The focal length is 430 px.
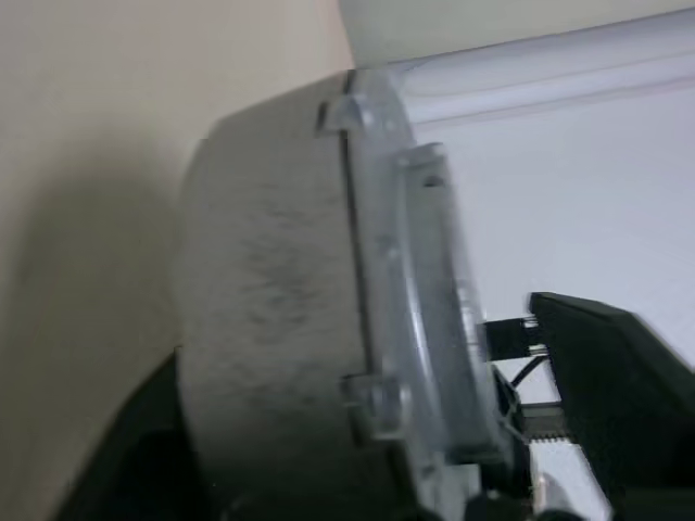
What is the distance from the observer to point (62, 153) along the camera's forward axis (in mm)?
104

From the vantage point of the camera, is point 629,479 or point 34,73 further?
point 34,73

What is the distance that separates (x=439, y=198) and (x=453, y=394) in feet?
0.107

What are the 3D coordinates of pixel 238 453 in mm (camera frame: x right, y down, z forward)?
(-15, 26, 60)

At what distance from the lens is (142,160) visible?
0.136 m

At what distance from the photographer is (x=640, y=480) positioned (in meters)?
0.067

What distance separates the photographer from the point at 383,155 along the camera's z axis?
6.8cm

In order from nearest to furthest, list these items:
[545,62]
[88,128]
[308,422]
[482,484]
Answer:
[308,422], [482,484], [88,128], [545,62]

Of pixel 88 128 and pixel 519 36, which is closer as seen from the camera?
pixel 88 128

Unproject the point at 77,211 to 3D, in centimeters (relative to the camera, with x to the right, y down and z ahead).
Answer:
(-6.8, -1.4, 10.7)

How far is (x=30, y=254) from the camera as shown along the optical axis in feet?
0.303

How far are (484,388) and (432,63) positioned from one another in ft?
3.217

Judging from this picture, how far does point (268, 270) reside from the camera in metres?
0.059

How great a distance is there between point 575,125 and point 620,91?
102 mm

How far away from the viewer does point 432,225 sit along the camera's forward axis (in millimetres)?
71

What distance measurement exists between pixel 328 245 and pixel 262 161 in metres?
0.017

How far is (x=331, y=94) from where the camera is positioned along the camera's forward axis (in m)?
0.067

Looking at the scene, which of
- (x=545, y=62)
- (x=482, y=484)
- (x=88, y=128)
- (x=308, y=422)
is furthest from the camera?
(x=545, y=62)

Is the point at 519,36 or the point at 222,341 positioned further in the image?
the point at 519,36

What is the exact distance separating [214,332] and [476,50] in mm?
990

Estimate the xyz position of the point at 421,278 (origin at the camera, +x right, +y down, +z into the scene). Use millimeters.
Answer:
(12, 2, 69)

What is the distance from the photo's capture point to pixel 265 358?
0.058 metres

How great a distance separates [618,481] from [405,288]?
0.051 m
